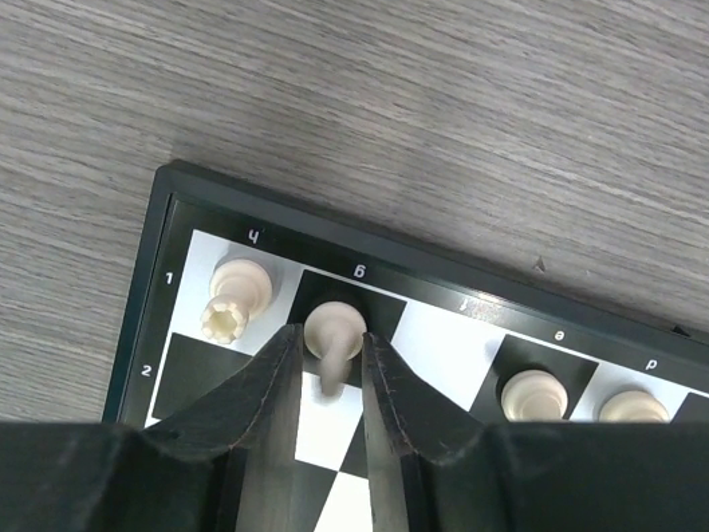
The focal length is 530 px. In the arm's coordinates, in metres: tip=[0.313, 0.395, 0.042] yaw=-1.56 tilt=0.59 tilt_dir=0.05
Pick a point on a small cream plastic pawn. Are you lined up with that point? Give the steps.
Small cream plastic pawn: pixel (240, 286)
Spot straight below the gripper: (329, 342)
Gap right in the picture ~ -0.024 m
Gap up in the picture ~ 0.017 m
Picture right, in the arm's axes = (cos(yaw), sin(yaw)) = (cos(-1.56), sin(-1.56)) = (0.011, -1.000)
Picture up, in the arm's axes = (-sin(yaw), cos(yaw)) = (1.000, 0.011)
Move = gap right * picture right + gap up * picture up = -0.024 * (0.011, -1.000) + 0.017 * (1.000, 0.011) = (0.017, 0.024) m
Goal = tip + move = (0.313, 0.395) + (0.017, 0.024) = (0.330, 0.419) m
Distance to move = sqrt(0.017**2 + 0.024**2) = 0.029 m
Lined up (within 0.02 m)? 0.029 >= 0.02, so no
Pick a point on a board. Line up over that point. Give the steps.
Board: pixel (469, 327)
Spot straight below the gripper: (329, 342)
Gap right in the picture ~ 0.041 m
Gap up in the picture ~ 0.003 m
Picture right, in the arm's axes = (cos(yaw), sin(yaw)) = (cos(-1.56), sin(-1.56)) = (0.011, -1.000)
Picture up, in the arm's axes = (-sin(yaw), cos(yaw)) = (1.000, 0.011)
Move = gap right * picture right + gap up * picture up = 0.041 * (0.011, -1.000) + 0.003 * (1.000, 0.011) = (0.003, -0.041) m
Goal = tip + move = (0.313, 0.395) + (0.003, -0.041) = (0.316, 0.354) m
Distance to move = sqrt(0.003**2 + (-0.041)**2) = 0.041 m
Lined up before the move (within 0.02 m)? 0.041 >= 0.02, so no
